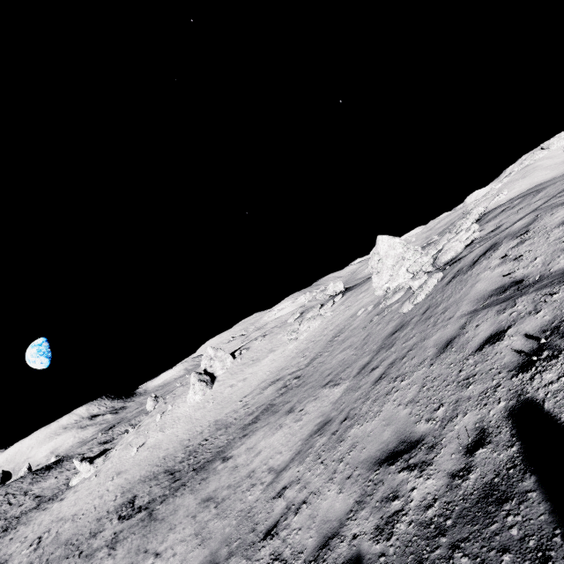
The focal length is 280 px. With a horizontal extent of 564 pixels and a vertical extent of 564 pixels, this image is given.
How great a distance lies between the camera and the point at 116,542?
43.1 ft

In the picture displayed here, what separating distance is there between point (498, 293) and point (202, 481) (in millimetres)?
14004

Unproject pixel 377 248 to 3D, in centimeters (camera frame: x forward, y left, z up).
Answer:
(1917, -650, 231)

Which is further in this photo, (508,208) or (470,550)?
(508,208)

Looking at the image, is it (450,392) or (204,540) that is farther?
(204,540)

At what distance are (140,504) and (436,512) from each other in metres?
18.7

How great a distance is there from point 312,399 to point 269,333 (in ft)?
75.4

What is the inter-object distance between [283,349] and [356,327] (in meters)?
12.0

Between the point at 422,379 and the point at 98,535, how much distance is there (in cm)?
2019

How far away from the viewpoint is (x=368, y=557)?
3.57 meters

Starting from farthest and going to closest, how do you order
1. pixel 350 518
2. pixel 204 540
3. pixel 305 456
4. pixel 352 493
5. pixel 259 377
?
pixel 259 377
pixel 204 540
pixel 305 456
pixel 352 493
pixel 350 518

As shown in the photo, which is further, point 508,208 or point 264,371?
point 264,371

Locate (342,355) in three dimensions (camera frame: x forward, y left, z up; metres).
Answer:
(13.45, -2.88, -3.51)

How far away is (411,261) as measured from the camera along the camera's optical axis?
51.8ft

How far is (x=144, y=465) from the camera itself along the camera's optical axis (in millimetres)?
22125

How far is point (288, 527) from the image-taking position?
18.4ft

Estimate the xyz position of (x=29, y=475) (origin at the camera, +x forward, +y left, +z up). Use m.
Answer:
(48.62, 43.53, -33.35)

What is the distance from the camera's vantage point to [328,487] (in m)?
5.54

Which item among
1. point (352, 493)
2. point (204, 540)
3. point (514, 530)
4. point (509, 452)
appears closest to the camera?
point (514, 530)

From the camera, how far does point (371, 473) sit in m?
4.79

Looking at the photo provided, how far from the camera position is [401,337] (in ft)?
29.3

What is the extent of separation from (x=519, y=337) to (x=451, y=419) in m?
1.64

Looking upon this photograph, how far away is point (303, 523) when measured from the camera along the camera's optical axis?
5.31 meters
